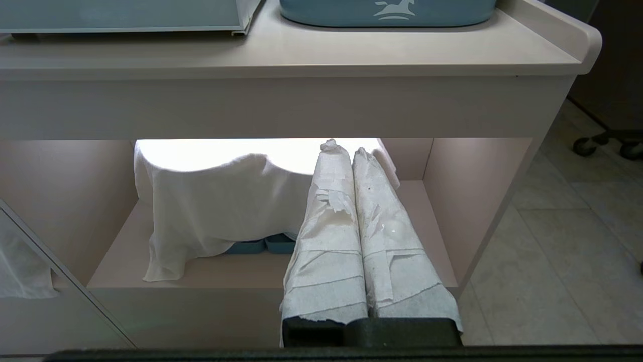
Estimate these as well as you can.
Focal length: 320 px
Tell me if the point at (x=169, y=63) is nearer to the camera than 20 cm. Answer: no
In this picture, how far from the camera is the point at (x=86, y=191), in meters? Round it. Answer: I'd estimate 0.70 m.
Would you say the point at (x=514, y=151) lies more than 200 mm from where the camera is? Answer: yes
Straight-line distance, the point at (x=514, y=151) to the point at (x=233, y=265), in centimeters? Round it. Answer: I get 59 cm.
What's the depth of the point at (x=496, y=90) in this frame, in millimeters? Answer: Around 390 mm.
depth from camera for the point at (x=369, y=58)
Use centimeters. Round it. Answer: Depth: 38 cm.
